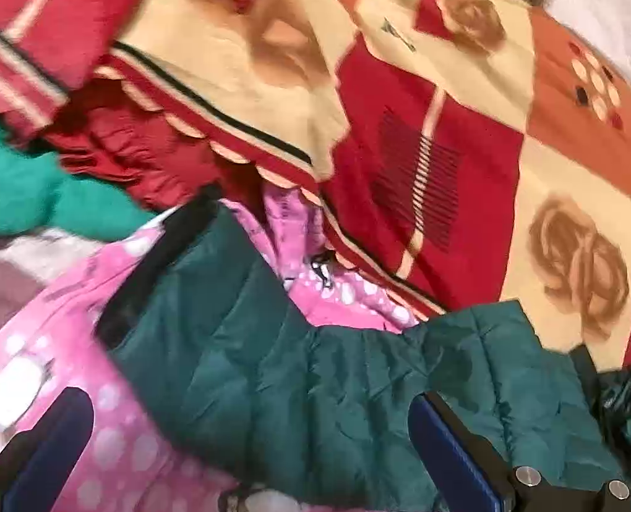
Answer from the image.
checking depth order, the surface at (305, 360) or the surface at (224, 364) nearer the camera?
The surface at (224, 364).
What is the distance between the camera and the surface at (31, 205), in millimetres?
161 mm.
In the actual world, the surface at (31, 205) is how far from the surface at (119, 389), in millimetres?
111 mm.
Which one is closer up, the surface at (312, 68) or the surface at (34, 131)?
The surface at (34, 131).
please estimate depth for the surface at (417, 32)
Measure in millimetres.
424 mm.
Estimate the camera's range to the surface at (119, 389). Measure in millimetres.
146 mm.
Estimate the real-world distance between the surface at (224, 364) and the surface at (34, 131). Measure in millimetres.
180 mm.
How far are the surface at (312, 68) and the surface at (305, 360) from each other, in millimetres?
224 mm.
